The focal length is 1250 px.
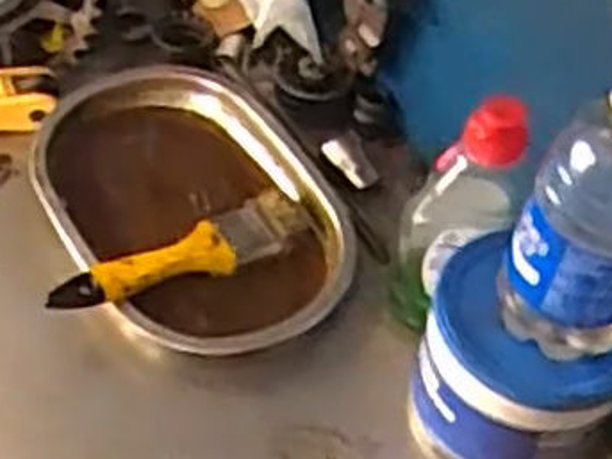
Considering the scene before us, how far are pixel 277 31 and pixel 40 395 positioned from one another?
0.28m

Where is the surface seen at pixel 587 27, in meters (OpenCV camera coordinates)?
(0.150, -0.109, 0.689)

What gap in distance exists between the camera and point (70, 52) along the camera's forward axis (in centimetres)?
83.4

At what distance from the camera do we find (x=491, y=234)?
653mm

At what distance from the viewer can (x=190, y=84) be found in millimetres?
802

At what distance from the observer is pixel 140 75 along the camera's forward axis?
0.80 metres

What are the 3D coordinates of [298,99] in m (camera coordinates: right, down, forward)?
(-0.005, -0.085, 0.817)

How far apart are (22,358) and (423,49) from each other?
30.2 centimetres

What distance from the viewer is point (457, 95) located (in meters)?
0.78

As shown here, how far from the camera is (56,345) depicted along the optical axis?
698 mm

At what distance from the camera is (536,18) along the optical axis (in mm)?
714

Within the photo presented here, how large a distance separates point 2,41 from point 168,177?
0.487ft

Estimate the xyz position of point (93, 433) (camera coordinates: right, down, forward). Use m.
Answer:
(-0.114, 0.109, 0.671)

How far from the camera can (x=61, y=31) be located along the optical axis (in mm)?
830

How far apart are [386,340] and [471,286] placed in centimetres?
10.2

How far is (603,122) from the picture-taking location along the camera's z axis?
543 millimetres
